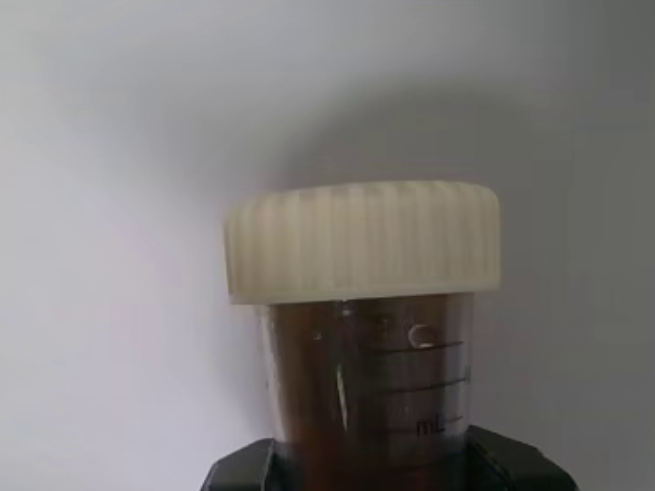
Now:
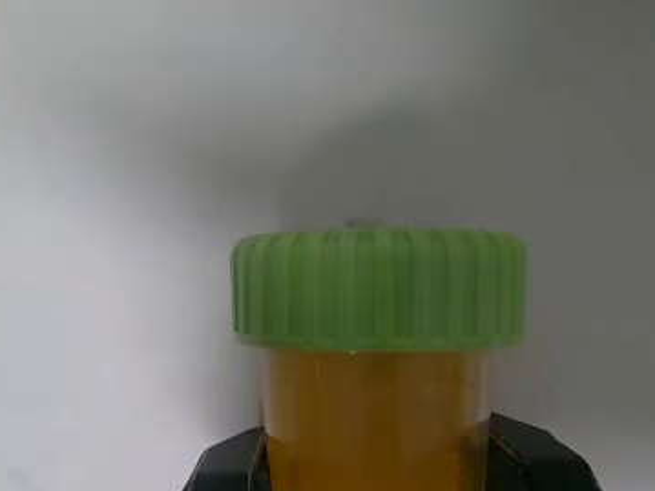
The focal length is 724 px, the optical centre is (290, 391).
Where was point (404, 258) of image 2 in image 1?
moved
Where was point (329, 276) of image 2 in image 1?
moved
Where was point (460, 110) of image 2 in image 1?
out of view
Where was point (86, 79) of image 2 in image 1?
out of view
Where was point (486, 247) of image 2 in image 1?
moved
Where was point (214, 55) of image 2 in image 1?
out of view
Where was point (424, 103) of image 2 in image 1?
out of view
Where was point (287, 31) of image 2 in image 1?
out of view
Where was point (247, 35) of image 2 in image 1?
out of view
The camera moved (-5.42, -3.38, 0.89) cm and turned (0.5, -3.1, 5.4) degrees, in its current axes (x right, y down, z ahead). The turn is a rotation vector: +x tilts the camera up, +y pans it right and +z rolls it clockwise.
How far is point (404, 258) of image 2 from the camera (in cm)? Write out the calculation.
In image 1: it moved, so can't triangulate
Depth ≈ 7.0 cm
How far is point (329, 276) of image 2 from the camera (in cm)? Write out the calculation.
In image 1: it moved, so can't triangulate
Depth ≈ 7.1 cm
